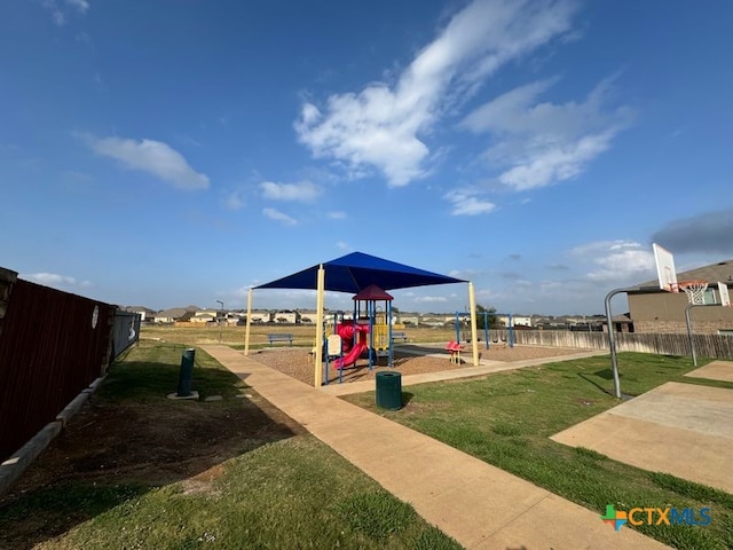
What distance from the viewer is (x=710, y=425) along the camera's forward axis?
21.6 ft

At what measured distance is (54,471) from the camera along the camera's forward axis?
4234mm

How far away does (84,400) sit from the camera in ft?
23.4

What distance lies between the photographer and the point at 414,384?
34.0 feet

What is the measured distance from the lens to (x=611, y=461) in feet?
16.3

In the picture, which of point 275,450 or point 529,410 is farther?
point 529,410

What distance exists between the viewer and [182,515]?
11.0 feet

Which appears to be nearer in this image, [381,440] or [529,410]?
[381,440]

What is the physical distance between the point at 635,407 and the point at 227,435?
931 cm

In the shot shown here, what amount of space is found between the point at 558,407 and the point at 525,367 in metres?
6.63

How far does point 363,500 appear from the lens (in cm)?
369

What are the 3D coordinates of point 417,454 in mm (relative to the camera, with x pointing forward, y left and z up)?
(5035, -789, -2774)

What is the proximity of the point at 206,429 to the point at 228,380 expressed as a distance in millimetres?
4762

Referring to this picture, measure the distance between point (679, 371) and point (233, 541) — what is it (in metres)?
18.0

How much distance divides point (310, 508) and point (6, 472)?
3.52 m

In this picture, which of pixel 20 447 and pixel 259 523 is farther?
pixel 20 447

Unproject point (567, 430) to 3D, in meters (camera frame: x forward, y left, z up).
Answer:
(6.32, -3.90, -3.01)

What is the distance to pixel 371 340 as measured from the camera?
535 inches

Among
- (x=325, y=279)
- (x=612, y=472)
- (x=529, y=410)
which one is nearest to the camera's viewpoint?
(x=612, y=472)

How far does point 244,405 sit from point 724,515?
319 inches

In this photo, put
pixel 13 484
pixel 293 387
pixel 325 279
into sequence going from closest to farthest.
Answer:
pixel 13 484 < pixel 293 387 < pixel 325 279

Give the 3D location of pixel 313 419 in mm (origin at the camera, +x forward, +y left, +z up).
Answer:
(6727, 1101, -2996)

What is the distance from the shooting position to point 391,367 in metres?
14.0
